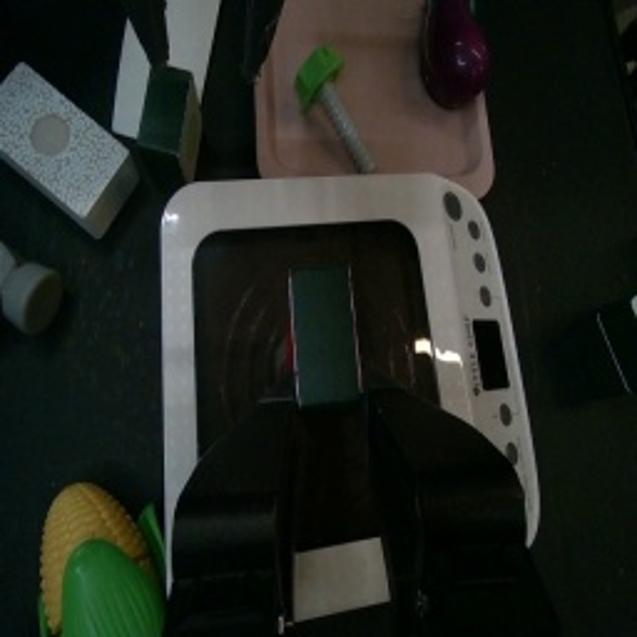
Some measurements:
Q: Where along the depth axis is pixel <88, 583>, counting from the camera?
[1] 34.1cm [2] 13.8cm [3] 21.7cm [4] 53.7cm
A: 2
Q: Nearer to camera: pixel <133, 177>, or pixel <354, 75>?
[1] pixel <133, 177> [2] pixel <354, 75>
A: 1
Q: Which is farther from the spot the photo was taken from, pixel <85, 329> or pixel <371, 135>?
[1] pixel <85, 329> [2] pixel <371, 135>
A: 2
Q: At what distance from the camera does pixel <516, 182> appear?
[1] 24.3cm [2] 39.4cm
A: 1
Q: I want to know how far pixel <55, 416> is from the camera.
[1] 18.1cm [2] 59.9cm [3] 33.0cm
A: 1
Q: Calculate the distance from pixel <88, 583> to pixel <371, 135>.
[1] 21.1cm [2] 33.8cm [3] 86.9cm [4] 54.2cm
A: 1
